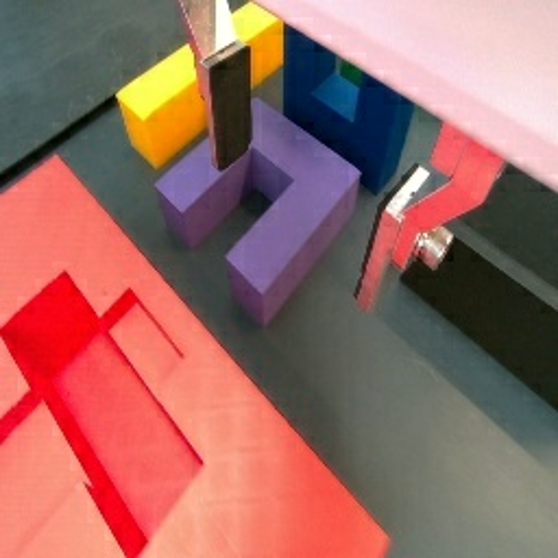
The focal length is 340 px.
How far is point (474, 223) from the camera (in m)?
0.238
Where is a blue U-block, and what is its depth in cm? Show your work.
Pixel: (362, 120)
Edge pixels: (284, 79), (401, 152)
Size in the image = √((401 − 284)² + (152 − 79)²) = 138 px
Actual size ≈ 10.1 cm
Distance from the camera = focal length × actual size / size in the image = 340 × 10.1 / 138 = 24.9 cm
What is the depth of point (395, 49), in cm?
6.7
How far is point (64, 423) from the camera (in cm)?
15.7
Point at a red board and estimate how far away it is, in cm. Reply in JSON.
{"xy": [114, 389], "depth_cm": 18.8}
